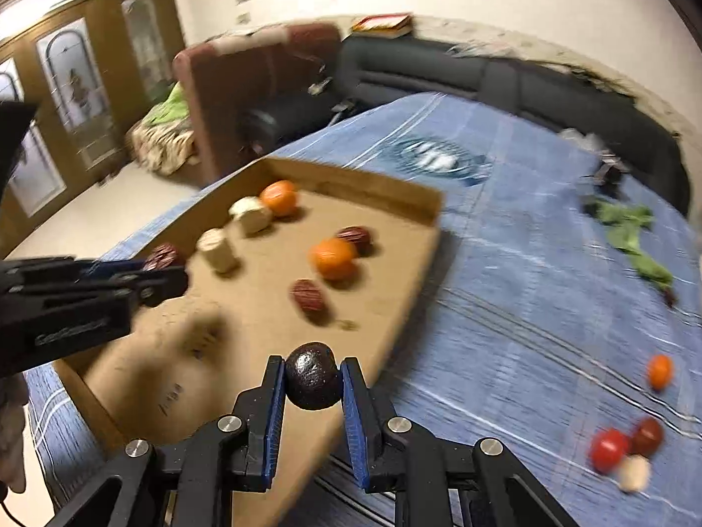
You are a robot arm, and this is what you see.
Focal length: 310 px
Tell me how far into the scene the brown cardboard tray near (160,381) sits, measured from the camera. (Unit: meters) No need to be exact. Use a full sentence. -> The camera is separated from the brown cardboard tray near (160,381) by 0.19 meters.
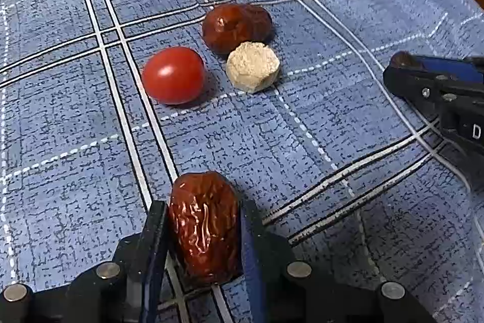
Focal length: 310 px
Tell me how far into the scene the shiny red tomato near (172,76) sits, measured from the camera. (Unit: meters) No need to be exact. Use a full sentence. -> The camera is separated from the shiny red tomato near (172,76) by 0.15 meters.
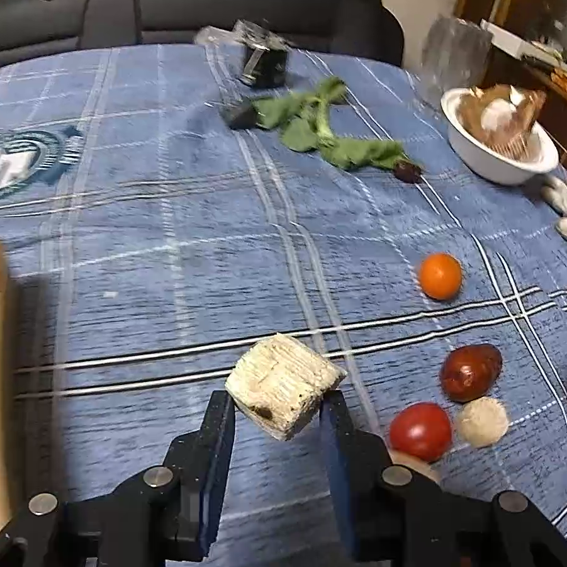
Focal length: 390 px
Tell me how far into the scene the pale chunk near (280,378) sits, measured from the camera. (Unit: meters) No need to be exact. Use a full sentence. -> The camera is separated from the pale chunk near (280,378) by 0.11 meters.
